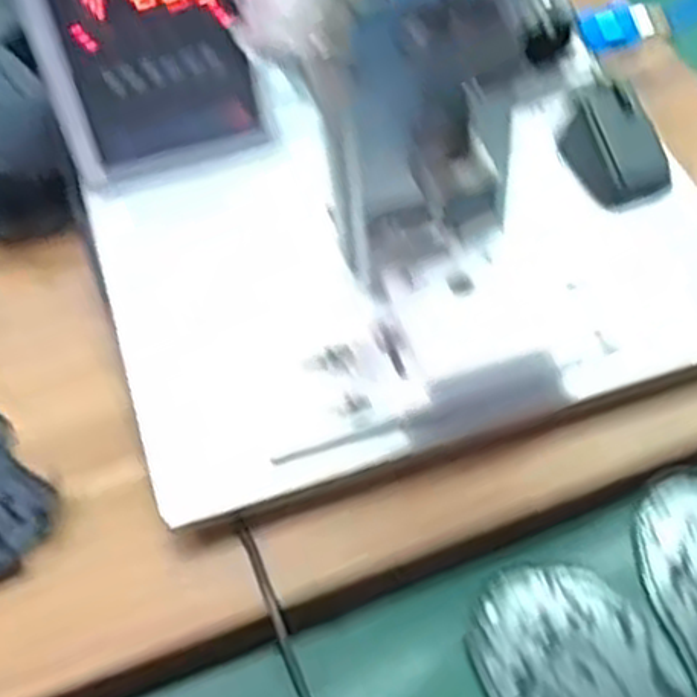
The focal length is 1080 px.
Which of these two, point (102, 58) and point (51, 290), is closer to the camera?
point (102, 58)

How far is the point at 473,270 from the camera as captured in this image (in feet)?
1.559

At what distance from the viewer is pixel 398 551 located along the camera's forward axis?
19.00 inches

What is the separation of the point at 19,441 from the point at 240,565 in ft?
0.423

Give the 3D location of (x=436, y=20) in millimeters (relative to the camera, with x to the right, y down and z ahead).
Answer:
(30, -110, 357)

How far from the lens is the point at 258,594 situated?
47.1 cm

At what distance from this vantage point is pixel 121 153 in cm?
56.8

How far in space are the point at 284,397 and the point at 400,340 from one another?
5.8cm

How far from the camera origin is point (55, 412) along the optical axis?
1.744 ft

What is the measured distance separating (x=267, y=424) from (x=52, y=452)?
0.112 m

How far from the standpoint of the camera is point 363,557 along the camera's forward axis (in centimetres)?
48.0

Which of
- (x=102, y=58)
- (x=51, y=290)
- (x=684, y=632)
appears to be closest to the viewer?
(x=684, y=632)

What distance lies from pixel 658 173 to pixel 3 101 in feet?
1.163

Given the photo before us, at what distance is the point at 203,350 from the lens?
1.678ft

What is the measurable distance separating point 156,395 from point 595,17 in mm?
330

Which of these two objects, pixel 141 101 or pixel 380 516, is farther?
pixel 141 101

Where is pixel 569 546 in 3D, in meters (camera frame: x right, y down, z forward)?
(0.102, 0.091, 0.494)

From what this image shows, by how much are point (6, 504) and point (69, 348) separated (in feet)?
0.306

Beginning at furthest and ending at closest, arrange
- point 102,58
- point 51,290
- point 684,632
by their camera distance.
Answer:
1. point 51,290
2. point 102,58
3. point 684,632

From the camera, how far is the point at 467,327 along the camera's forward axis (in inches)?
18.61

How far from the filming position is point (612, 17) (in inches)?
23.82

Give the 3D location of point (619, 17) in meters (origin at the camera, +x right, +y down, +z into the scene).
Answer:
(0.155, -0.189, 0.605)

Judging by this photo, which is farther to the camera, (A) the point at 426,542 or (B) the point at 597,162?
(B) the point at 597,162
